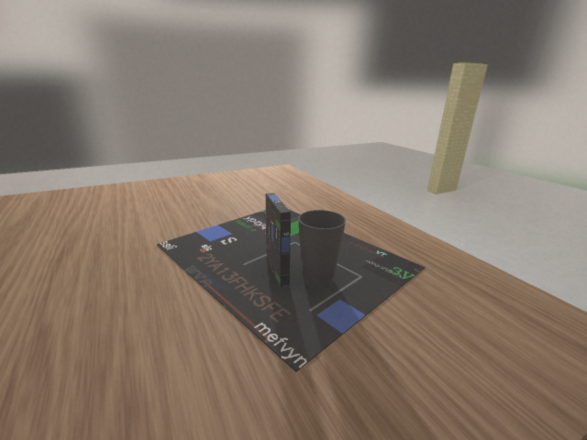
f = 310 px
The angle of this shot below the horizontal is 24 degrees.
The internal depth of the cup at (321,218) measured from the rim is 10 centimetres.
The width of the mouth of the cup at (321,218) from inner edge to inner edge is 6 centimetres.
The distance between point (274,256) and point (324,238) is 9 centimetres.
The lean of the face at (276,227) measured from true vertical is 0 degrees.
